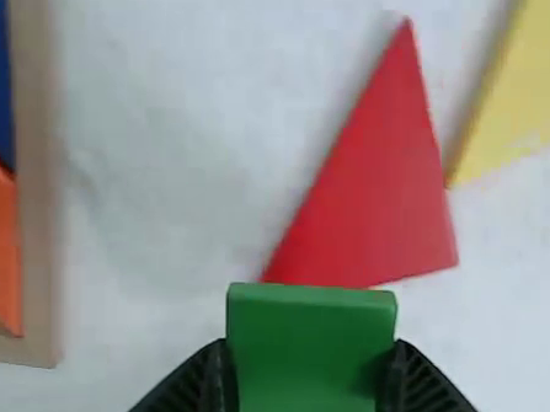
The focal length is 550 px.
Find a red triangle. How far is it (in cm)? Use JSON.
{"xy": [370, 224], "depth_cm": 16.1}
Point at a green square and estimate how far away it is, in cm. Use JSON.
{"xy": [310, 347], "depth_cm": 12.6}
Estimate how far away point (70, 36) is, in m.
0.15
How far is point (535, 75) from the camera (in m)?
0.15
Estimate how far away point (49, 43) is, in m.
0.14
